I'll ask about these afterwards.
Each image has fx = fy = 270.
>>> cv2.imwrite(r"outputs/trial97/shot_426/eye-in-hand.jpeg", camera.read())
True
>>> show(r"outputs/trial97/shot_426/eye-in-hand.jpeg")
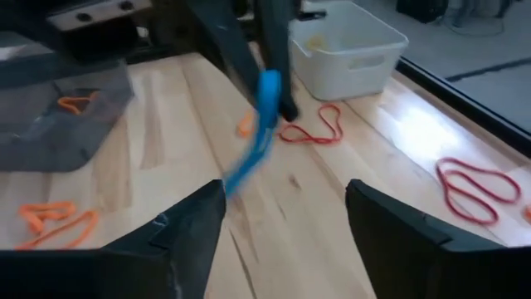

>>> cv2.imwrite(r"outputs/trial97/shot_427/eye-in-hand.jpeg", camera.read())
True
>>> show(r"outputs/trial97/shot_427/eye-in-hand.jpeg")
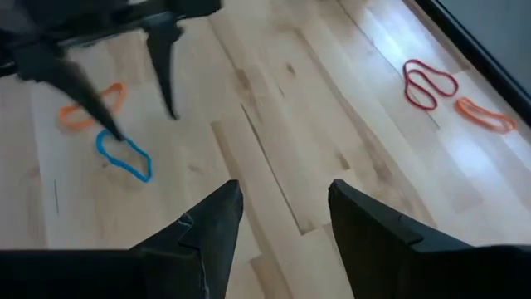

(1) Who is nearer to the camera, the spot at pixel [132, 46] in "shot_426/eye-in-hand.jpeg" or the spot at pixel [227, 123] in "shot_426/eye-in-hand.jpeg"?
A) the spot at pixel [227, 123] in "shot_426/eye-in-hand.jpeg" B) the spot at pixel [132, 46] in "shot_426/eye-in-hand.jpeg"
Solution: B)
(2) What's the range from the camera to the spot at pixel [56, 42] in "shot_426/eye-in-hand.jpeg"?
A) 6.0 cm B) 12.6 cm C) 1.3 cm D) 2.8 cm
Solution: B)
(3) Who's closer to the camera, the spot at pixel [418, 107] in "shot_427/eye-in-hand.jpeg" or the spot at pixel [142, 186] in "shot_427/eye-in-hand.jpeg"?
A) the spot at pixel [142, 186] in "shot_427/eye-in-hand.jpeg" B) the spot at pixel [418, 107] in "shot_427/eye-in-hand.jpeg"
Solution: A)
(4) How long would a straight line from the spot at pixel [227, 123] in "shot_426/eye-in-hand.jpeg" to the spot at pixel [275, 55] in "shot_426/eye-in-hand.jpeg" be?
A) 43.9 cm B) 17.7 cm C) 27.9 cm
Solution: C)
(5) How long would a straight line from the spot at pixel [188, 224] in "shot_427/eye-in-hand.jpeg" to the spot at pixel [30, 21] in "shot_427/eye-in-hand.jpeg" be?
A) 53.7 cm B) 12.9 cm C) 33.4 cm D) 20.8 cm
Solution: D)
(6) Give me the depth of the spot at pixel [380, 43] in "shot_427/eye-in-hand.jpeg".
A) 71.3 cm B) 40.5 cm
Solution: B)
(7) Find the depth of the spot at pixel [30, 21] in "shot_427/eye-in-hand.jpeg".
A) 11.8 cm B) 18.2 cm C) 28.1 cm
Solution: B)
